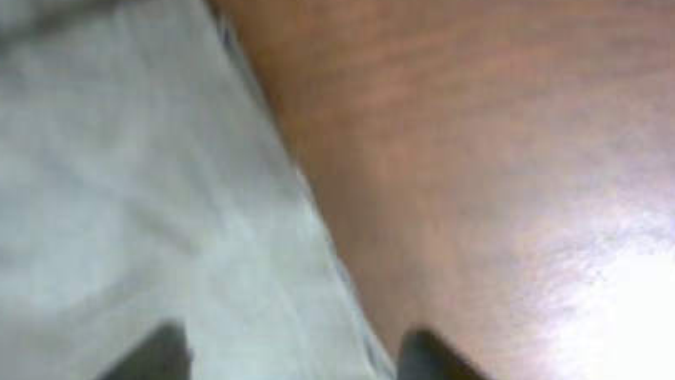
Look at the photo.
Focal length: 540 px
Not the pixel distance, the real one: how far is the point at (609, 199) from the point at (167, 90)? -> About 0.119 meters apart.
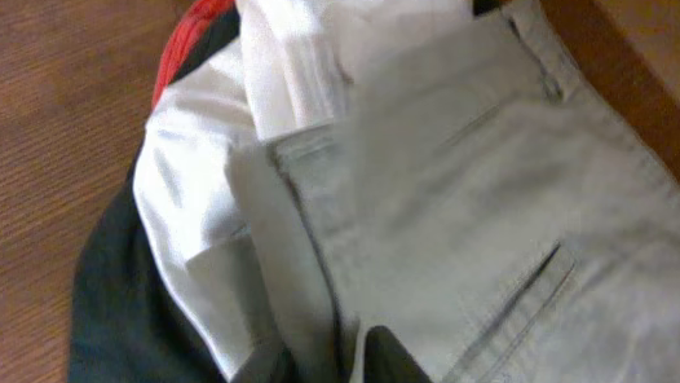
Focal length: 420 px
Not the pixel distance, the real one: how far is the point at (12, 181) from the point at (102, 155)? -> About 0.040 meters apart.
